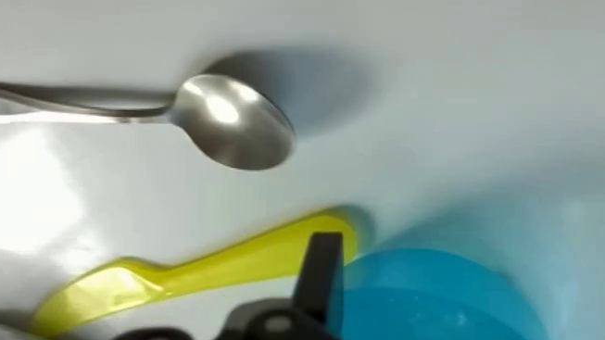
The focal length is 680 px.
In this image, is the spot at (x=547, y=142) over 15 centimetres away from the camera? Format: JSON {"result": true}
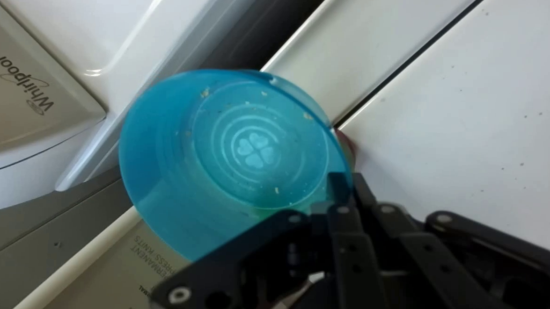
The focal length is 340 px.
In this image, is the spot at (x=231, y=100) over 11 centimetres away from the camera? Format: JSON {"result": true}
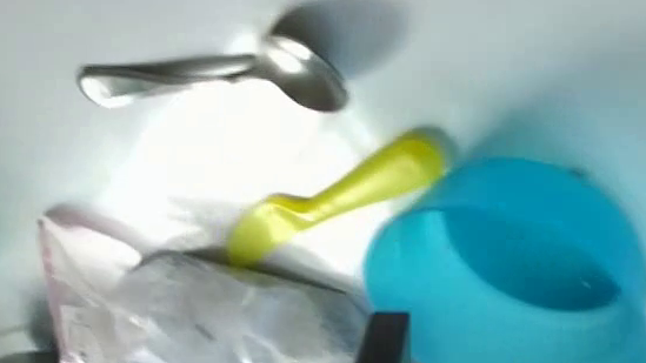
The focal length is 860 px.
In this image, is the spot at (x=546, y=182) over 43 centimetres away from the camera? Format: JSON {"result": false}
